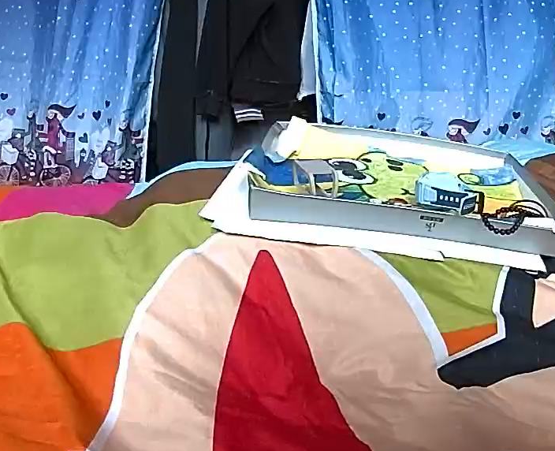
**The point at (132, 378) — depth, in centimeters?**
34.3 cm.

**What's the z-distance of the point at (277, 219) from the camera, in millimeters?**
488 mm.

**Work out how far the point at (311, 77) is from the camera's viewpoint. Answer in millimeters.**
1275 mm.

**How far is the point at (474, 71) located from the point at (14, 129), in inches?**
48.2 in.

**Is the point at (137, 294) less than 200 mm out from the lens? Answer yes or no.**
No.

